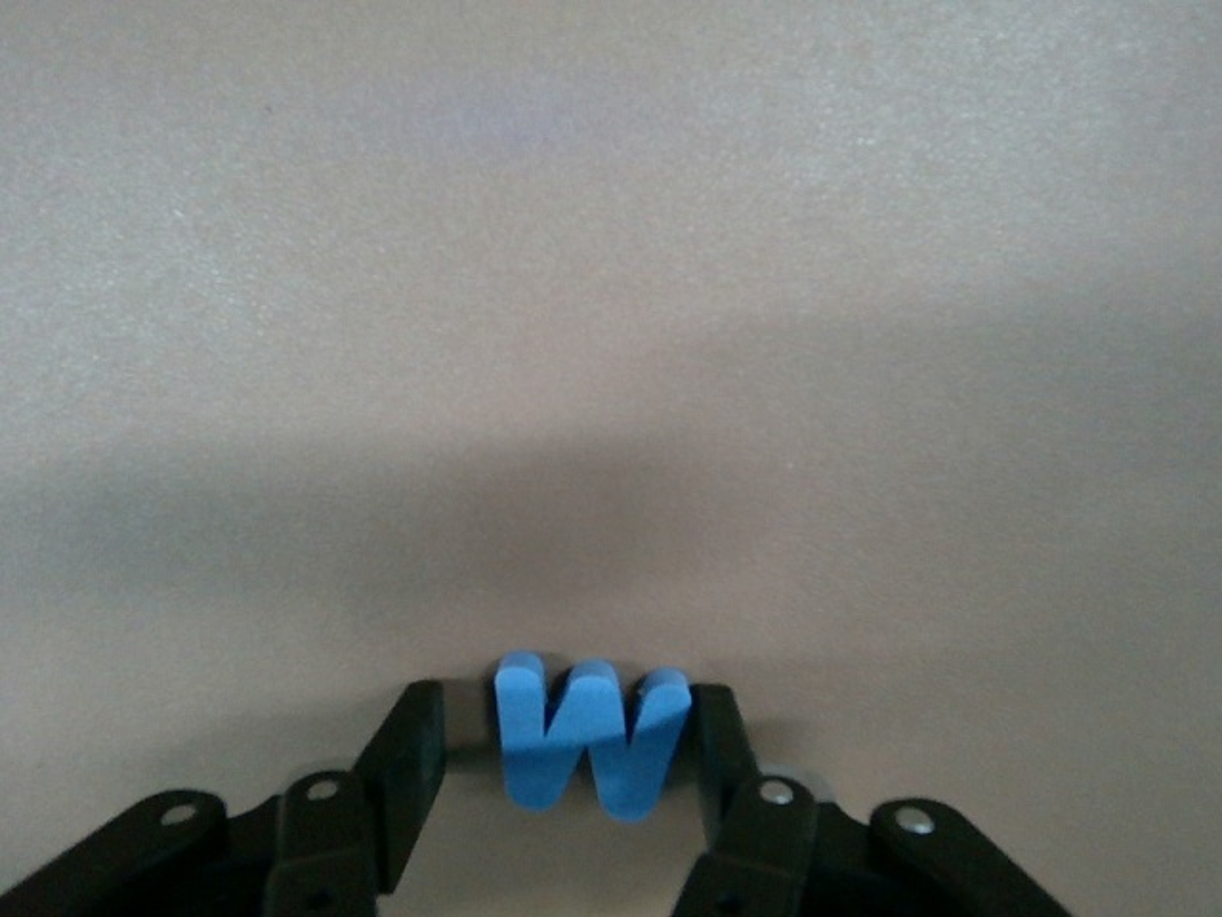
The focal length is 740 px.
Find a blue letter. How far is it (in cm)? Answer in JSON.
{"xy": [541, 746], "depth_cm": 14.2}
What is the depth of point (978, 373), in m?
0.134
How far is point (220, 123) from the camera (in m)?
0.128
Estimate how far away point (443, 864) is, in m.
0.156
